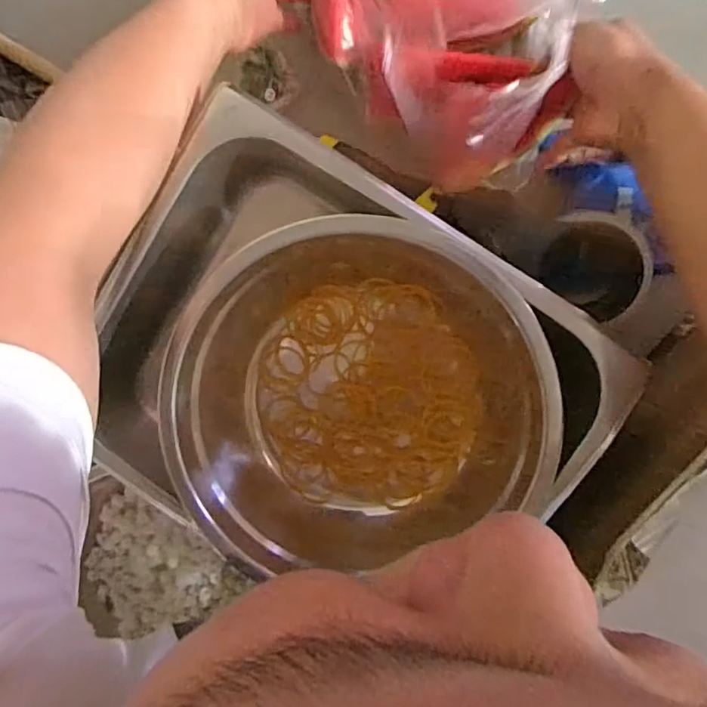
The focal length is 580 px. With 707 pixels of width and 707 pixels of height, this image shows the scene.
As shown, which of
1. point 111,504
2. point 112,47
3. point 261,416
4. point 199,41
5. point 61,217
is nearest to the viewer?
point 61,217

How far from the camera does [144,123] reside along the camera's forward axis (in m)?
0.33

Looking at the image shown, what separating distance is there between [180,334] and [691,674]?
33.1 cm

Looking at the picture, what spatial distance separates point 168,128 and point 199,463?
0.22 m

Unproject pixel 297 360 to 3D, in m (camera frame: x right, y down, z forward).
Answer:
(-0.042, 0.005, 0.441)

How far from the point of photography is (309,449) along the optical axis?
1.464 feet

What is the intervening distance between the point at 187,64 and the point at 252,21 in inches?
3.25

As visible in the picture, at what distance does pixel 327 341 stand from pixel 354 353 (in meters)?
0.02

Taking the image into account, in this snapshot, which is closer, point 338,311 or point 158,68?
point 158,68

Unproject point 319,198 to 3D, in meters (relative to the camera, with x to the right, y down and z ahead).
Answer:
(-0.025, -0.112, 0.418)

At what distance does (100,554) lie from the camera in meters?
0.56

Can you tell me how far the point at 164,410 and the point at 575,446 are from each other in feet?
0.87

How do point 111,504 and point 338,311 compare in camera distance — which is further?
point 111,504

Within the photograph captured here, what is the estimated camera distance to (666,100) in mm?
344

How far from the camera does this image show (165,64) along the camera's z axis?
34.9cm

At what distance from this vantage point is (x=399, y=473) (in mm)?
443

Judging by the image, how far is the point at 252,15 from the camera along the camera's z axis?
16.11 inches

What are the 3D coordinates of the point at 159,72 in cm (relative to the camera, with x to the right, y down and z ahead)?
(-11.5, -16.7, 34.5)

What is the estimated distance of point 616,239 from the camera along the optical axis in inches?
17.15

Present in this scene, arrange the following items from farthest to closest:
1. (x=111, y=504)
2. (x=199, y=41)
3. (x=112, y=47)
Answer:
(x=111, y=504), (x=199, y=41), (x=112, y=47)

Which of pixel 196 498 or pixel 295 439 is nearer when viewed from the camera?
pixel 196 498

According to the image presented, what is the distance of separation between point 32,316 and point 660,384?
17.37 inches

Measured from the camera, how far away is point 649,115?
1.170 feet
